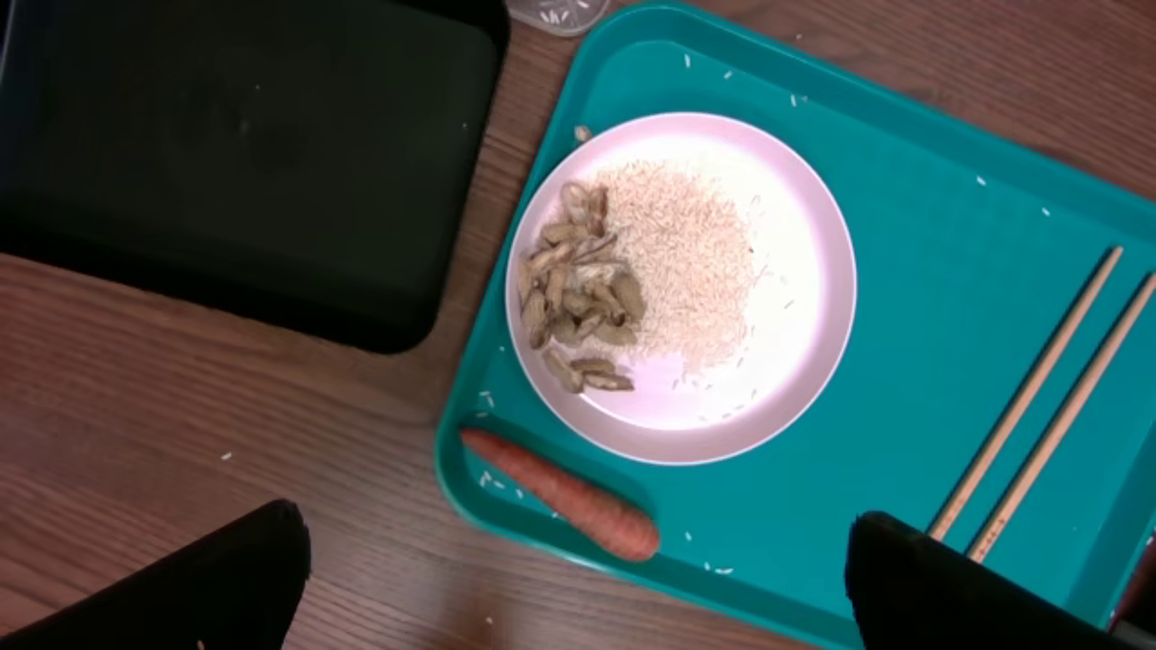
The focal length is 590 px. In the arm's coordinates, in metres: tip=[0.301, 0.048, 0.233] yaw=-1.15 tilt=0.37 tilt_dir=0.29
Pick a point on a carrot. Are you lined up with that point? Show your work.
Carrot: at (611, 522)
Going straight down, the gripper lands at: (556, 348)
Offset right in the picture ≈ 0.030 m
Offset up in the picture ≈ -0.094 m
Picture right, in the arm's axes = (cos(yaw), sin(yaw)) = (cos(-1.15), sin(-1.15)) = (0.408, -0.913)
Picture up, in the arm's axes = (-sin(yaw), cos(yaw)) = (0.913, 0.408)
Move = offset right × picture right + offset up × picture up = 0.030 × (0.408, -0.913) + (-0.094) × (0.913, 0.408) = (-0.074, -0.066) m
New position = tip + move = (0.301, 0.048) + (-0.074, -0.066) = (0.227, -0.018) m
Length of the move = √((-0.074)² + (-0.066)²) = 0.099 m
Lined up (within 0.02 m)? 0.099 ≥ 0.02, so no
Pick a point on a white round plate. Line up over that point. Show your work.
White round plate: at (696, 417)
Going straight down, the gripper lands at: (556, 348)
Offset right in the picture ≈ 0.081 m
Offset up in the picture ≈ -0.040 m
Picture right, in the arm's axes = (cos(yaw), sin(yaw)) = (cos(-1.15), sin(-1.15)) = (0.408, -0.913)
Picture up, in the arm's axes = (-sin(yaw), cos(yaw)) = (0.913, 0.408)
Move = offset right × picture right + offset up × picture up = 0.081 × (0.408, -0.913) + (-0.040) × (0.913, 0.408) = (-0.003, -0.090) m
New position = tip + move = (0.301, 0.048) + (-0.003, -0.090) = (0.298, -0.042) m
Length of the move = √((-0.003)² + (-0.090)²) = 0.090 m
Lined up to begin with (within 0.02 m)? 0.090 ≥ 0.02, so no
